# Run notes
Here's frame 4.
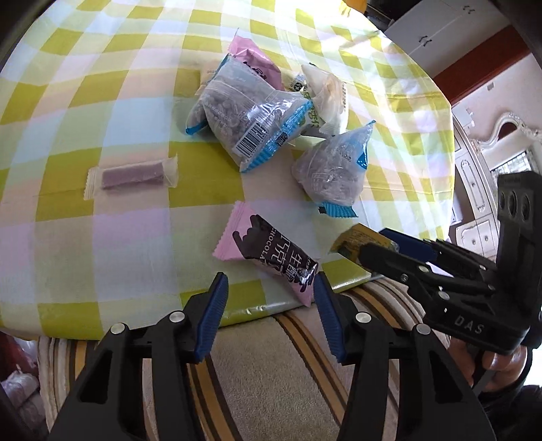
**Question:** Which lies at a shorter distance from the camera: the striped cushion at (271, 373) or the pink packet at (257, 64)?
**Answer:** striped cushion

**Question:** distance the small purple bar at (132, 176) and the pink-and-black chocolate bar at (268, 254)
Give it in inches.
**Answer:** 4.1

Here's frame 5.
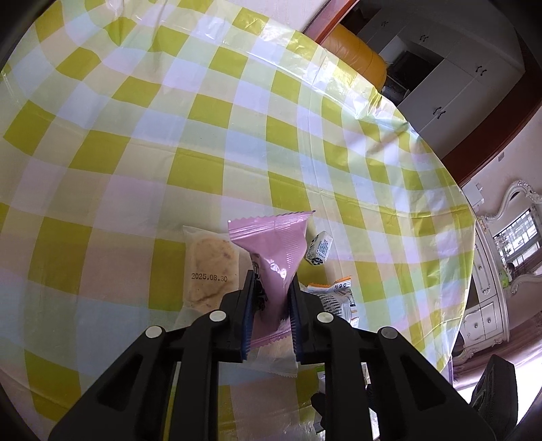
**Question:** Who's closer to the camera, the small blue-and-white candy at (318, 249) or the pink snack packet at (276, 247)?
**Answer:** pink snack packet

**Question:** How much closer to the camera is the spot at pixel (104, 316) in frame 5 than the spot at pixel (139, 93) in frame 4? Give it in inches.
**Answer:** 1.5

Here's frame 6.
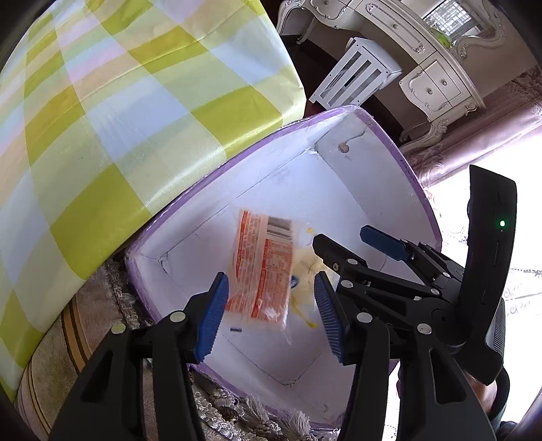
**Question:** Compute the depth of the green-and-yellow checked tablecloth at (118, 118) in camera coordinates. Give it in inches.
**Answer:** 3.6

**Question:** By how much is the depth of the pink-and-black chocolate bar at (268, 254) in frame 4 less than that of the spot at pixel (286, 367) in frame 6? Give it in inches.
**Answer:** 4.0

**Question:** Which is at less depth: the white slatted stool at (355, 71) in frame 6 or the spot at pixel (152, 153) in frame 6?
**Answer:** spot at pixel (152, 153) in frame 6

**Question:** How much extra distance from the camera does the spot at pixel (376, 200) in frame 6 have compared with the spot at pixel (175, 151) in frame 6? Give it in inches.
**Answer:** 8.0

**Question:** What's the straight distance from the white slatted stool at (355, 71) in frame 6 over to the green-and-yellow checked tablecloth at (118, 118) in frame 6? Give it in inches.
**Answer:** 41.4

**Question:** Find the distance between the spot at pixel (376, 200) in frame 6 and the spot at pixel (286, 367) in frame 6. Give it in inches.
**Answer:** 11.2

